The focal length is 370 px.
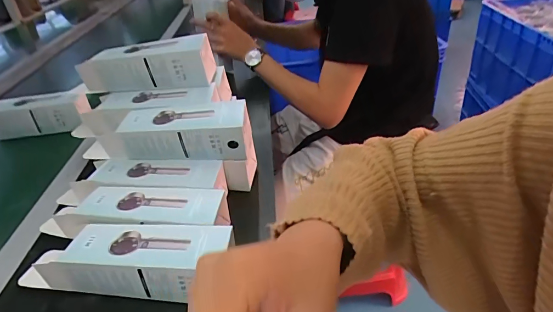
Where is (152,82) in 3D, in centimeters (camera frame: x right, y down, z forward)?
(-18.1, -10.8, 54.0)

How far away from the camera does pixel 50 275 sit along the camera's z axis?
371 mm

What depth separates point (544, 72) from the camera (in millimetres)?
1243

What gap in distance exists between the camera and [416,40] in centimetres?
82.6

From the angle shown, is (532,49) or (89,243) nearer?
(89,243)

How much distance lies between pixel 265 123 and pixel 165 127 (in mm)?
267

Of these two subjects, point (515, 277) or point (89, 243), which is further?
point (89, 243)

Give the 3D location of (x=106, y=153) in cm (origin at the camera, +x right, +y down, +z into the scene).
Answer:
(-22.9, -0.3, 49.5)

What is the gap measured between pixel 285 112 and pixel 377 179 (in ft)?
2.487

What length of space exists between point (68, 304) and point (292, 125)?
30.18 inches

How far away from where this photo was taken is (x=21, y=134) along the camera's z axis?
695 millimetres

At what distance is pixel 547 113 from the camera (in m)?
0.242

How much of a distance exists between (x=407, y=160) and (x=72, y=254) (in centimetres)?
33.8

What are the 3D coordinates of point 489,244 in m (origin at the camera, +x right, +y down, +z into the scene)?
(0.175, 0.072, 0.303)

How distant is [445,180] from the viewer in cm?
31.3

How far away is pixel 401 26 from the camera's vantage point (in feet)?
2.508

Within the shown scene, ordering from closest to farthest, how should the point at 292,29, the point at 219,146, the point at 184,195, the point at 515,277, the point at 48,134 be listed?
the point at 515,277 < the point at 184,195 < the point at 219,146 < the point at 48,134 < the point at 292,29

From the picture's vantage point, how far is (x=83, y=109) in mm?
677

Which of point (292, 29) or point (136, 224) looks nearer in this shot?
point (136, 224)

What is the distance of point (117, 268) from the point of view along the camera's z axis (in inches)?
14.01

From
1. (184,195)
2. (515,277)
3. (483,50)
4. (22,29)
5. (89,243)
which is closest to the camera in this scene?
(515,277)

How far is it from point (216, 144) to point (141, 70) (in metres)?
0.170

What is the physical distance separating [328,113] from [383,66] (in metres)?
0.154
